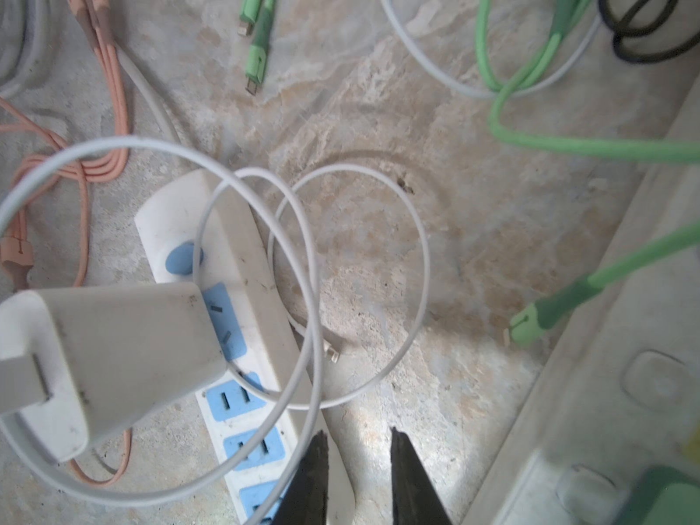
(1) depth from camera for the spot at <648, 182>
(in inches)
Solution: 4.2 in
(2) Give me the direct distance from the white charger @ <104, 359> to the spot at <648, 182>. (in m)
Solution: 0.196 m
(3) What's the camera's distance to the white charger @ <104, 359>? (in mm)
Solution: 93 mm
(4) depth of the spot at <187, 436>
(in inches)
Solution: 7.5 in
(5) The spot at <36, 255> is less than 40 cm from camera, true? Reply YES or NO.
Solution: YES
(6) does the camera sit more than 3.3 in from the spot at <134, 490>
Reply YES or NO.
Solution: YES
